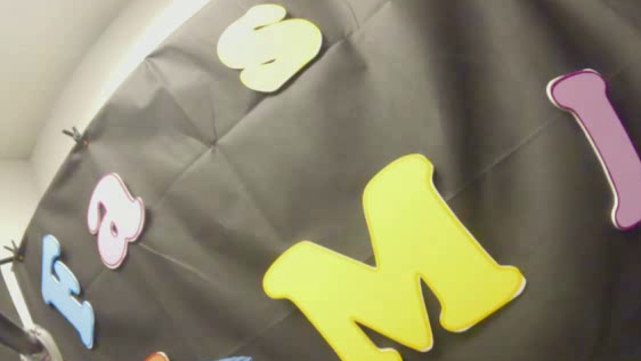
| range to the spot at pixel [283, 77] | 67 cm |
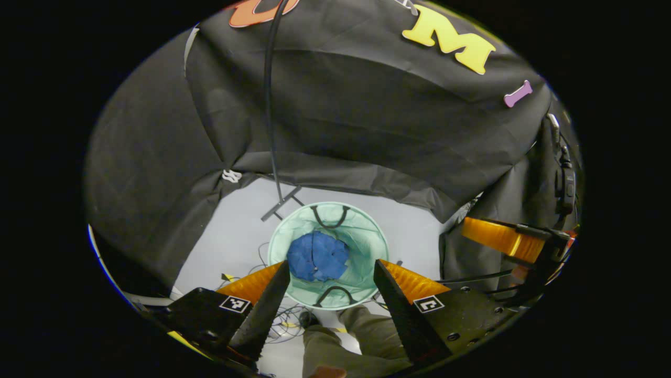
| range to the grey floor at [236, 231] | 81 cm |
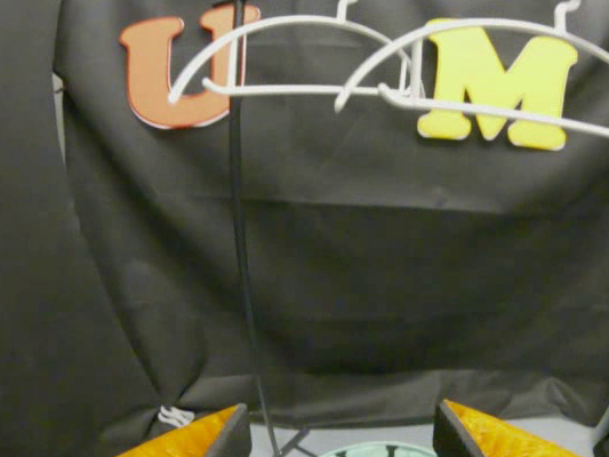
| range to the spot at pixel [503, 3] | 49 cm |
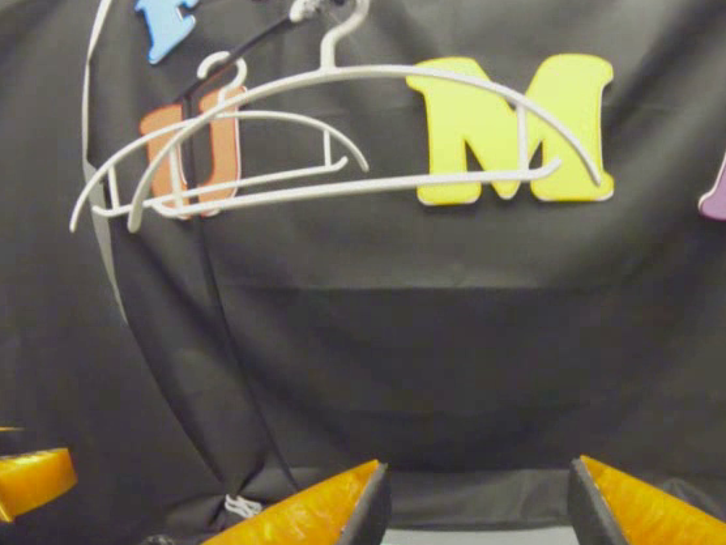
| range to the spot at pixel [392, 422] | 92 cm |
